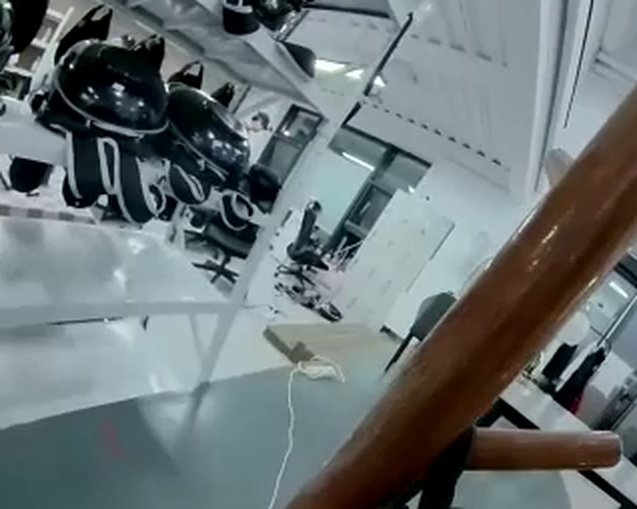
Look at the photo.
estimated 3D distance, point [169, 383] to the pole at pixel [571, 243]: 1.5 metres.
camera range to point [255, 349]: 2.2 metres.
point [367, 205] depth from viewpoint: 5.0 metres.
